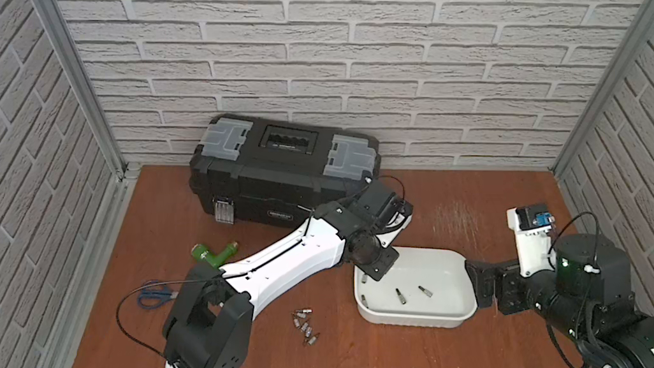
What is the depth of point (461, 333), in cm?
93.6
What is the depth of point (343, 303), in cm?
98.1
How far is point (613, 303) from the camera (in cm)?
48.6
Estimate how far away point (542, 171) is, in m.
1.240
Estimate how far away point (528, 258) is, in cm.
60.3
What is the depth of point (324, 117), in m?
1.142
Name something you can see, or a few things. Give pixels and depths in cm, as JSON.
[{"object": "black plastic toolbox", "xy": [291, 169], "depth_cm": 98.2}]
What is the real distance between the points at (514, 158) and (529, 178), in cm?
6.8
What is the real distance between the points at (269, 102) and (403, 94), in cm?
32.0
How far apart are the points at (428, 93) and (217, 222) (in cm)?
58.1
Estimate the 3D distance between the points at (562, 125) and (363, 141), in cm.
52.7
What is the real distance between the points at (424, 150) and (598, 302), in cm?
78.1
